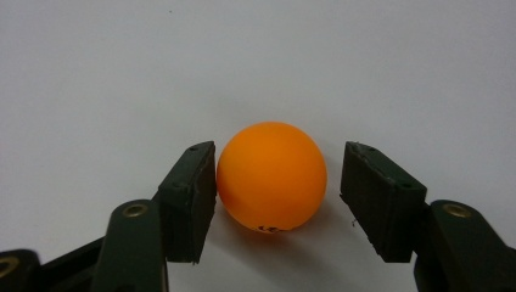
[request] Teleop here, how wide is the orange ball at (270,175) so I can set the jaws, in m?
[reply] Around 0.032 m.
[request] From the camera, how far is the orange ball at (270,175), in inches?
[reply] Around 3.2 in.
